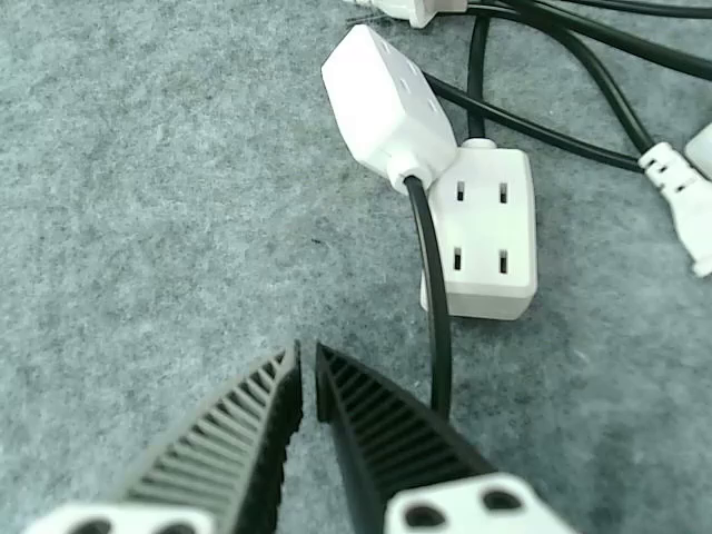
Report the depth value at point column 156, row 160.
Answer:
18.0 centimeters
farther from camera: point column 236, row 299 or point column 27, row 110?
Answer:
point column 27, row 110
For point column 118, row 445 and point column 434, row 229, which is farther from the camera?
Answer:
point column 118, row 445
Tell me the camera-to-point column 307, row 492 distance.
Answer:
14.3 centimeters
